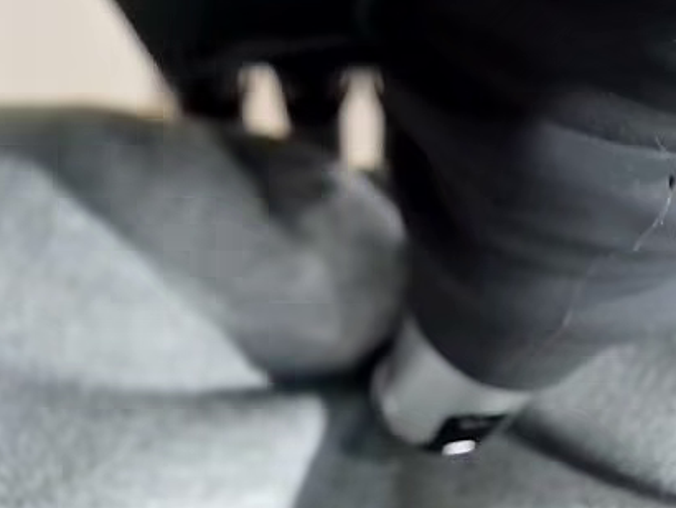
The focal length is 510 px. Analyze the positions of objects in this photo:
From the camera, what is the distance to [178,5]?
0.098 m

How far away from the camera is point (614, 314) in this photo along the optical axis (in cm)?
6.8

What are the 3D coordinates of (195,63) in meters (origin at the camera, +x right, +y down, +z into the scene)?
(-0.025, -0.034, 0.100)

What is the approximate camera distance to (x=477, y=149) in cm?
6.3

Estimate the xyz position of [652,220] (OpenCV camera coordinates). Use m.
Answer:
(0.037, -0.004, 0.059)

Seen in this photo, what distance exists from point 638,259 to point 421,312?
1.18 inches

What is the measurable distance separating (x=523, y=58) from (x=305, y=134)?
6.7 cm

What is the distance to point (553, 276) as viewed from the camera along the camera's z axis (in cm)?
6.6

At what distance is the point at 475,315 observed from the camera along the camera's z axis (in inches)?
2.80

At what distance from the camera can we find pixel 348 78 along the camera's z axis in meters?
0.103

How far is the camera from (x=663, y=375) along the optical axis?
3.11 inches

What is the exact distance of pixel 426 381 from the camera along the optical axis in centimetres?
7.8

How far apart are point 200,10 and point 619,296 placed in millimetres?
83

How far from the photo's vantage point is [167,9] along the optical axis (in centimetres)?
9.8

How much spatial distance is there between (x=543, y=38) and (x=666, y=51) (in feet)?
0.040

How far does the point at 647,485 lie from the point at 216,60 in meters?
0.109

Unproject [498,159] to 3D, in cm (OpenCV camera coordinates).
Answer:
(1.9, -1.1, 6.1)
